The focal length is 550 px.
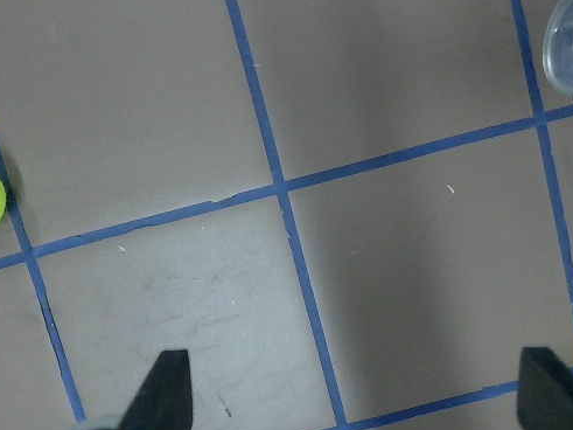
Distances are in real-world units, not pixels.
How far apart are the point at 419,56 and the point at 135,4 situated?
0.827 ft

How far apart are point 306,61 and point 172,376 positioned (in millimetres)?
398

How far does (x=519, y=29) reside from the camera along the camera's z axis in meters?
0.47

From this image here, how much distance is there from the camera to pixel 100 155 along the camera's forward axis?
19.68 inches

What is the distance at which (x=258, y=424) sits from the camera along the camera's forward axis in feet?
1.70

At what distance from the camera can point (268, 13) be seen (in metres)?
0.48

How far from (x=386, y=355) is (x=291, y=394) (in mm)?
98

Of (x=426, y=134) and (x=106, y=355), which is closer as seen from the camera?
(x=426, y=134)

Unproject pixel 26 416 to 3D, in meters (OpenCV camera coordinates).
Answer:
(-0.247, 0.192, 0.526)

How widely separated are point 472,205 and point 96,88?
352 mm

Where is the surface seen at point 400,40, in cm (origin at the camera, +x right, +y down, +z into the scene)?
(10.0, -15.3, 47.9)

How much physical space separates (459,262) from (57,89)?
0.39m

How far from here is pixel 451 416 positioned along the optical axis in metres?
0.51

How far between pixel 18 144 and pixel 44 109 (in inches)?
1.58

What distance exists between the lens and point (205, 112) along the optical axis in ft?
1.61

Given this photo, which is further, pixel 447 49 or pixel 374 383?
pixel 374 383

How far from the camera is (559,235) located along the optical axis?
488mm

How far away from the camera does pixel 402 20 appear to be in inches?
18.78

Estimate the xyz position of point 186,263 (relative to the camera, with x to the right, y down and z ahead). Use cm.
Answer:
(-9.2, 4.5, 50.6)

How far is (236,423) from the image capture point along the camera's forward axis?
518mm
